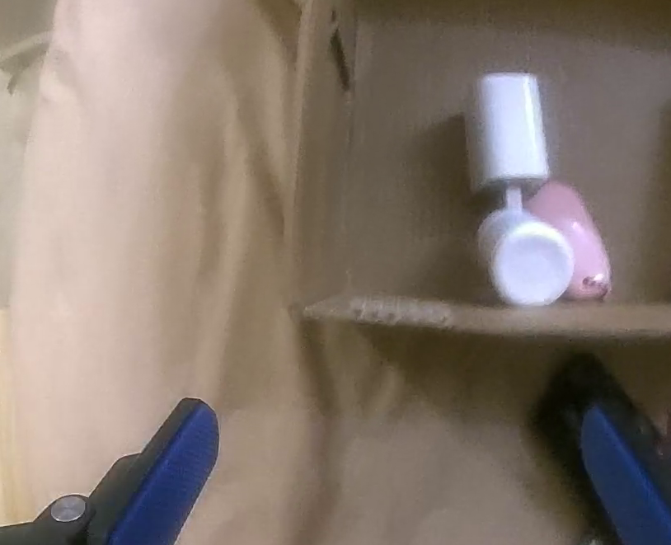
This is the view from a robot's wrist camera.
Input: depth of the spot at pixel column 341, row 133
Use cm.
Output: 19.7 cm
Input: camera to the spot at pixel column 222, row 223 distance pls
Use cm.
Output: 22.7 cm
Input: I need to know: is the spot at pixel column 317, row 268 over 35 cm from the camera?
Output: no
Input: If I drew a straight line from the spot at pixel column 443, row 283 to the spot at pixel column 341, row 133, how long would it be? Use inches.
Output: 2.9 in
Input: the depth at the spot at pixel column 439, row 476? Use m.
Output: 0.187 m
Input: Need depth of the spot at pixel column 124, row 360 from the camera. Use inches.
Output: 8.4 in
